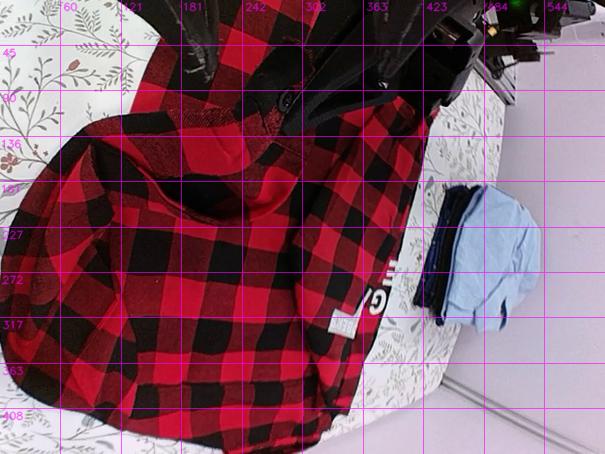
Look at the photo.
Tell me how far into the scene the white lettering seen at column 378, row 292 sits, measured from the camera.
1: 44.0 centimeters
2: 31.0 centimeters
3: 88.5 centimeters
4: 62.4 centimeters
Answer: 1: 44.0 centimeters
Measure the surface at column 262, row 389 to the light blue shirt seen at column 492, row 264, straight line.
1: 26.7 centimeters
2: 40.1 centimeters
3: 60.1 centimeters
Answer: 2: 40.1 centimeters
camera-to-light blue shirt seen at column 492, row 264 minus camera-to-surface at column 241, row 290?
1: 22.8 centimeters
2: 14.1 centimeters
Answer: 2: 14.1 centimeters
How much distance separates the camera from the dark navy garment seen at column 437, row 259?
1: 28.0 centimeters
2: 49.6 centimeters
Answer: 2: 49.6 centimeters
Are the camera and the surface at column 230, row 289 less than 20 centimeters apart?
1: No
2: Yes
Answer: 1: No
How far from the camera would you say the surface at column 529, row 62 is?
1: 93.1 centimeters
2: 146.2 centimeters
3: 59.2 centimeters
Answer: 3: 59.2 centimeters
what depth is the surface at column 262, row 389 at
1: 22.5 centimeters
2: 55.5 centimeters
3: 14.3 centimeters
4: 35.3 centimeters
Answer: 4: 35.3 centimeters
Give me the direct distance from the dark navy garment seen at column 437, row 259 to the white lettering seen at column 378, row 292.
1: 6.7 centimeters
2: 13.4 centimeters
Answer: 2: 13.4 centimeters
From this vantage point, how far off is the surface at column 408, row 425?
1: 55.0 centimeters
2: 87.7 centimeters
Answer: 1: 55.0 centimeters
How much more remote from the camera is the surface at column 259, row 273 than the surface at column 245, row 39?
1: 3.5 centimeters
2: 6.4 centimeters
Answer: 2: 6.4 centimeters
